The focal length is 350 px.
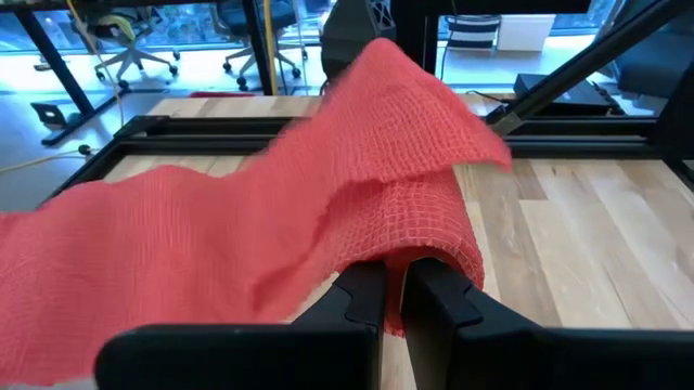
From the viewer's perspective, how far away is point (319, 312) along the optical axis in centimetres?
6.4

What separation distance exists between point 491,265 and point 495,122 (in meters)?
0.185

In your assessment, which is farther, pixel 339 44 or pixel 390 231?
pixel 339 44

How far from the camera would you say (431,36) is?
2.516ft

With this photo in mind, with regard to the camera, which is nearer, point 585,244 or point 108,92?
point 585,244

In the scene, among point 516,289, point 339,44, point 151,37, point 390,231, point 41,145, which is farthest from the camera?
point 151,37

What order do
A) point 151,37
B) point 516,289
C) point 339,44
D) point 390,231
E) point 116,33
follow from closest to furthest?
point 390,231 < point 516,289 < point 339,44 < point 116,33 < point 151,37

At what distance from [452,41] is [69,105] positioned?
9.386 feet

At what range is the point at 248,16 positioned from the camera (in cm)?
184.7

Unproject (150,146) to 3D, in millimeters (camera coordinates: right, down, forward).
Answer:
(-293, -76, 510)

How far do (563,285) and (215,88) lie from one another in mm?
2689

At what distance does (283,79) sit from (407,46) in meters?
1.876

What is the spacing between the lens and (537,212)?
374 millimetres

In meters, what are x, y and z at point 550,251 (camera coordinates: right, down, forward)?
(0.193, 0.052, 0.335)

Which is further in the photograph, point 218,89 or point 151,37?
point 151,37

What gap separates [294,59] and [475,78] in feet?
4.565

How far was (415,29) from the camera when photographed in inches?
28.88

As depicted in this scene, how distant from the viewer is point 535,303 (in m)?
0.297

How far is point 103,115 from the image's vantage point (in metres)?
2.393

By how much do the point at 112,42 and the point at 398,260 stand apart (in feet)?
11.442

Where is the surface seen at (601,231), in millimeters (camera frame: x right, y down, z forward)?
(252, 33, 348)

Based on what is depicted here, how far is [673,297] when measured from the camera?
29.1 cm

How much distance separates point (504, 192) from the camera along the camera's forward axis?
0.401m
